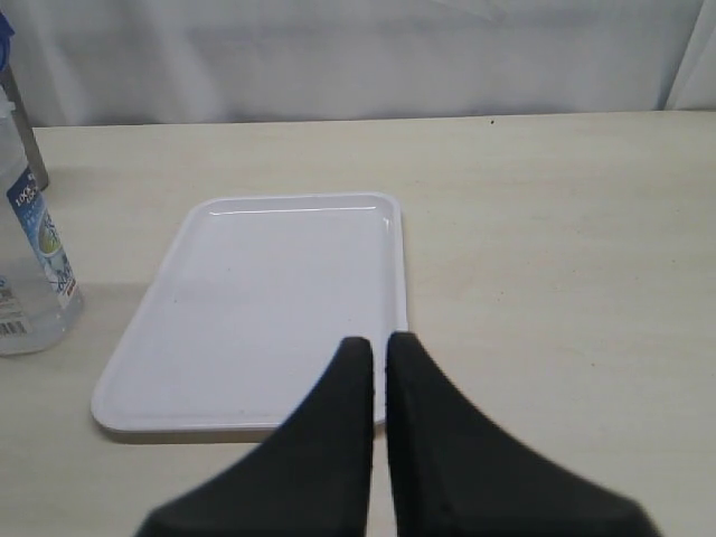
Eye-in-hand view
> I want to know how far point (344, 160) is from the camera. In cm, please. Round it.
Relative to the camera, point (344, 160) sits at a depth of 60 cm.
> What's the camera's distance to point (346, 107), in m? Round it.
The distance between the lens and point (346, 107) is 0.69 m.
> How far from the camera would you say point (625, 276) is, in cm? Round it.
From the viewpoint of this photo, point (625, 276) is 42 cm away.
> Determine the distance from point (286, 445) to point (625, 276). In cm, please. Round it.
From point (286, 445) to point (625, 276) it is 41 cm.
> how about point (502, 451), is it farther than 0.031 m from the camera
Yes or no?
yes
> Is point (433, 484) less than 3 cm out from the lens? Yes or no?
no
